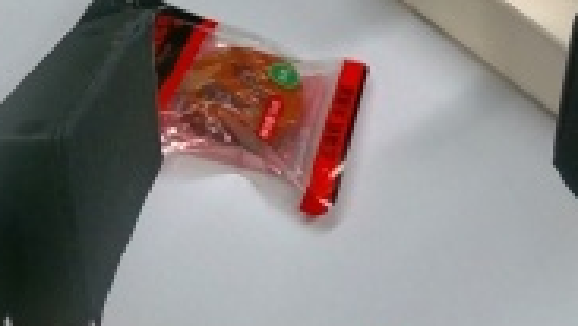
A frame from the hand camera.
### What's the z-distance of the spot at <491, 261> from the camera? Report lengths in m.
0.326 m.

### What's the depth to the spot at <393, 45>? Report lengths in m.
0.416 m.

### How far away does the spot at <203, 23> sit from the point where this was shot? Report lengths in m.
0.390 m.

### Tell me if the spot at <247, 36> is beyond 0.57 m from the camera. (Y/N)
N.

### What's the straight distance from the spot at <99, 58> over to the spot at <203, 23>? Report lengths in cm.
30.9 cm.

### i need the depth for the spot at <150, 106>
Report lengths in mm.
104 mm.

